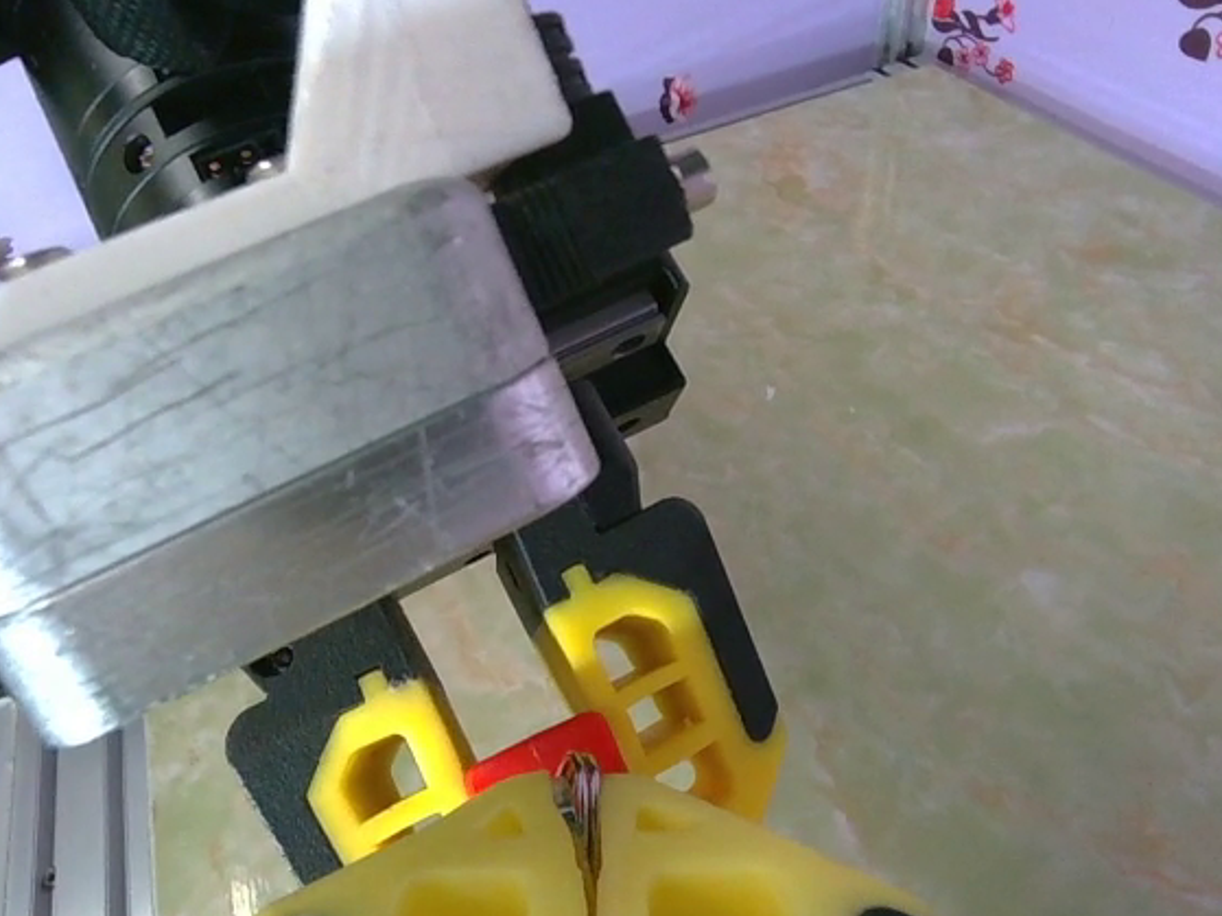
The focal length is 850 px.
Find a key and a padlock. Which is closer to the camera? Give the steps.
Key: at (578, 790), depth: about 8.6 cm
Padlock: at (523, 755), depth: about 11.4 cm
Depths: 8.6 < 11.4
Closer: key
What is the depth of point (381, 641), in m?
0.113
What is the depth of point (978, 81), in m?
0.739
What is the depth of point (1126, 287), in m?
0.511
